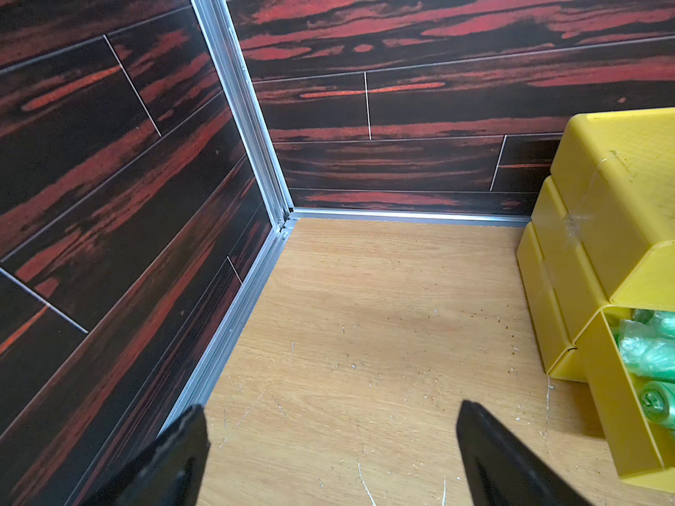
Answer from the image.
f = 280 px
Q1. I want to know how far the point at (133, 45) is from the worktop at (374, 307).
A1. 458 mm.

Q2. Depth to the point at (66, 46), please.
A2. 272 mm.

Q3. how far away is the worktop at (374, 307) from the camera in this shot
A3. 466 mm.

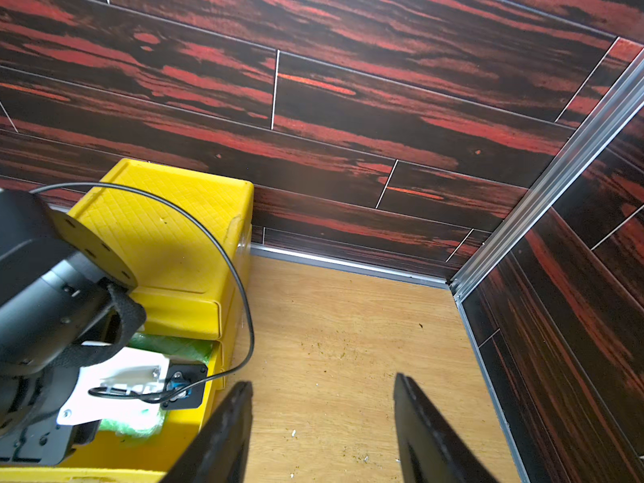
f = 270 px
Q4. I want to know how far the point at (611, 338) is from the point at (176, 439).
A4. 587 mm.

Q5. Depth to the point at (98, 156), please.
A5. 510 mm.

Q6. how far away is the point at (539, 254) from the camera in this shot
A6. 516 mm.

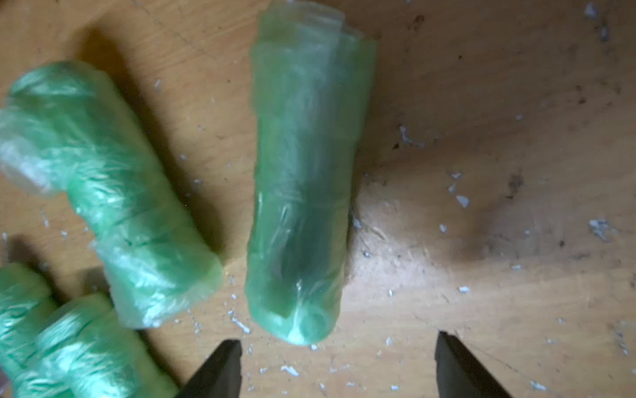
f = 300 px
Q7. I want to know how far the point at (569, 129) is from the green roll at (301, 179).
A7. 91 mm.

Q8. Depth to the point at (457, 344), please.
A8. 88 mm.

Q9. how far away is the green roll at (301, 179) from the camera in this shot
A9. 92 mm.

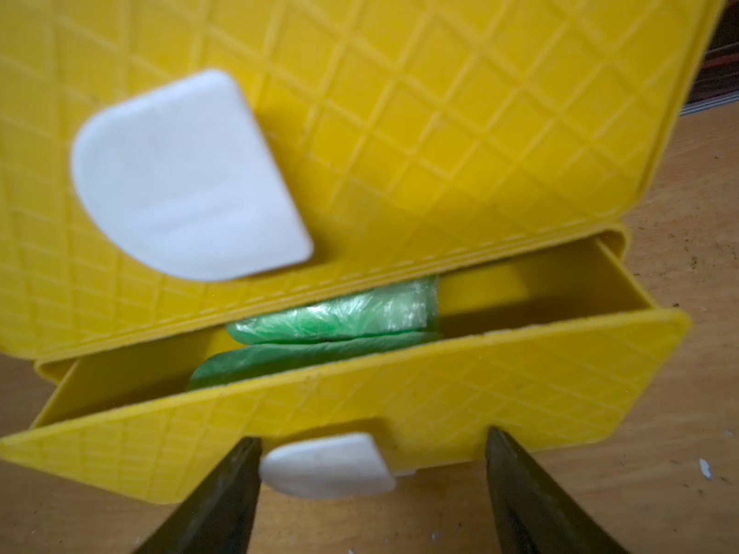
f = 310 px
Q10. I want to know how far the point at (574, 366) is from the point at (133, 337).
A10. 122 mm.

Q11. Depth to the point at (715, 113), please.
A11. 339 mm.

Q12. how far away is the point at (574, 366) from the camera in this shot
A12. 80 mm.

